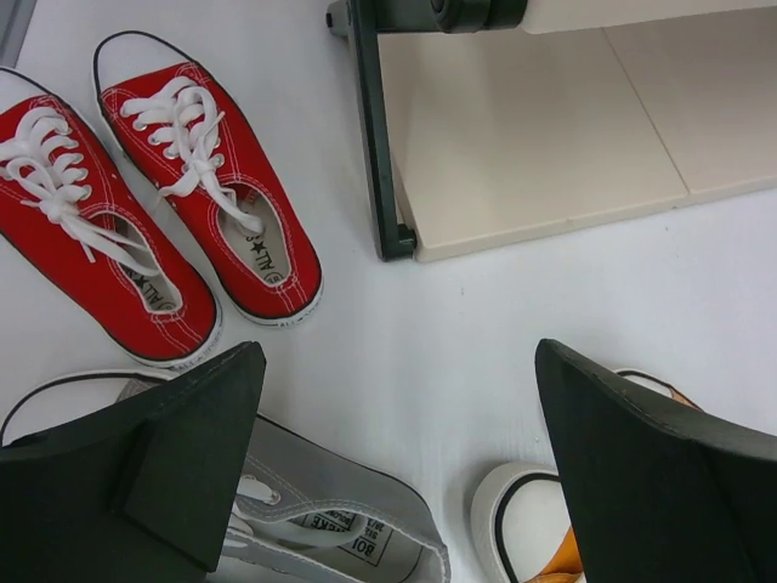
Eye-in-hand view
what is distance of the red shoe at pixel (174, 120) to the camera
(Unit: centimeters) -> 31.0
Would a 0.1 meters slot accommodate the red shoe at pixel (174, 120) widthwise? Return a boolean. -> True
